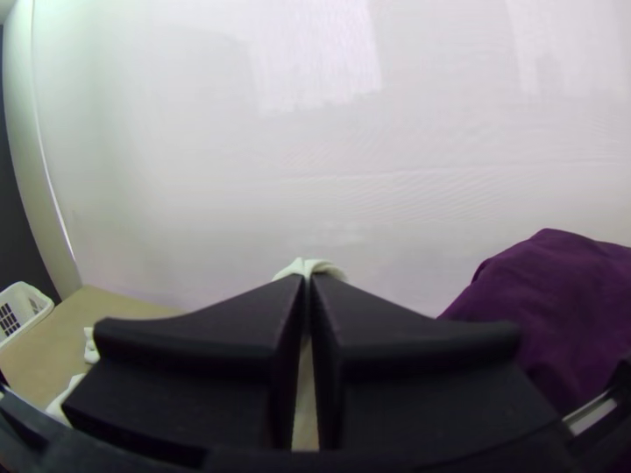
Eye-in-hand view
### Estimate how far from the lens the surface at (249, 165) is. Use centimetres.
The depth is 51.9 cm.

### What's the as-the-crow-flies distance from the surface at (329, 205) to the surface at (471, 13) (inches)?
Roughly 15.6 in in a straight line.

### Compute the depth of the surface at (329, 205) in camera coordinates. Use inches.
Somewhere near 20.0 in.

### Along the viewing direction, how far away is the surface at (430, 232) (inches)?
The camera is 18.8 in from the surface at (430, 232).

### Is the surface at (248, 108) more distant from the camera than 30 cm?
yes

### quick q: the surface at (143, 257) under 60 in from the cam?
yes

